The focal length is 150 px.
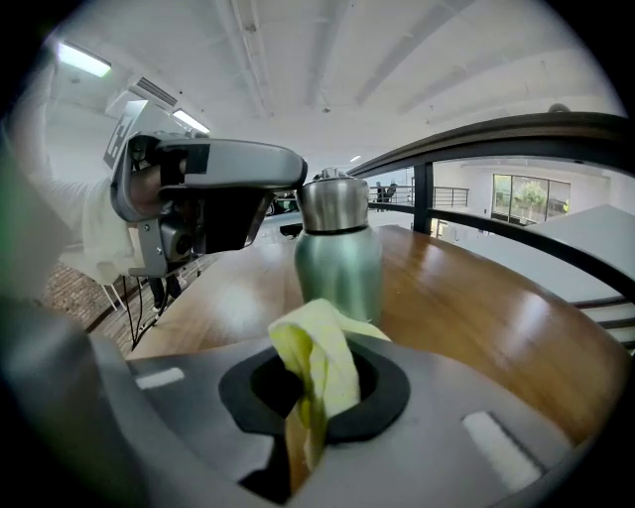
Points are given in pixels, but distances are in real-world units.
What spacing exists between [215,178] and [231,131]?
17.817 feet

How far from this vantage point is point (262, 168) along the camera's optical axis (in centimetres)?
8.1

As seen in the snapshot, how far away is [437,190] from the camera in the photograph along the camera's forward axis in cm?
484.1

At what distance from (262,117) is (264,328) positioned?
17.333 ft

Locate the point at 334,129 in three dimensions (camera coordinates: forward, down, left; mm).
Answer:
(3690, -3705, -564)

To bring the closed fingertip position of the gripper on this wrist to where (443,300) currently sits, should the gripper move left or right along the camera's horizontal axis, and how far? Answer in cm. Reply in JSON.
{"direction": "right", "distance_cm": 15.9}

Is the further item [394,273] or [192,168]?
[394,273]

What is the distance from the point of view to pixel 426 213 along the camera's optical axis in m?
0.448

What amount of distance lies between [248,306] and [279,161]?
0.616 ft

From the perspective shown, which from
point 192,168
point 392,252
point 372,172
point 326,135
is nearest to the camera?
point 192,168

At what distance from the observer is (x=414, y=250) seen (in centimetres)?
29.3

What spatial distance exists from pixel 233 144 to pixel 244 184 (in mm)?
25

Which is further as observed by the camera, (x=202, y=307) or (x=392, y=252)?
(x=392, y=252)

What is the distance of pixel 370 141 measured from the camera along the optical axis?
393.2 cm

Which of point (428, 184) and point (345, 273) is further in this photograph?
point (428, 184)

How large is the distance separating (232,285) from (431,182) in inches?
25.24

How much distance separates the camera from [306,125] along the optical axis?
3564 mm

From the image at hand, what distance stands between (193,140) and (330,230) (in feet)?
0.341

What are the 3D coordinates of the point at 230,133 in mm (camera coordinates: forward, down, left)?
(3387, -3585, 2509)

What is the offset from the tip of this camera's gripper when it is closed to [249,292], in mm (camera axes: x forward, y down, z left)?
(124, 8, 101)

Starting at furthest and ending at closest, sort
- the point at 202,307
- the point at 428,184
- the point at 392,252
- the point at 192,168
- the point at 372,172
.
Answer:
1. the point at 372,172
2. the point at 428,184
3. the point at 392,252
4. the point at 202,307
5. the point at 192,168

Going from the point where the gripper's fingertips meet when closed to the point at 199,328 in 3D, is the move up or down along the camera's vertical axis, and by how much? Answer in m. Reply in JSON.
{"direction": "down", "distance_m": 0.044}

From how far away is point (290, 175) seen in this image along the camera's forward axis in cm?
8.8

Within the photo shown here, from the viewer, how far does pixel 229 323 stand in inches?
6.50

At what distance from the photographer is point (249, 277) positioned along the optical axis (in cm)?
28.3

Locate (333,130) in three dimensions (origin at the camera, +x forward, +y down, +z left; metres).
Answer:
(3.701, -3.672, -0.534)

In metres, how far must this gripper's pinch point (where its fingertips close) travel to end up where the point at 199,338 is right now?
0.145
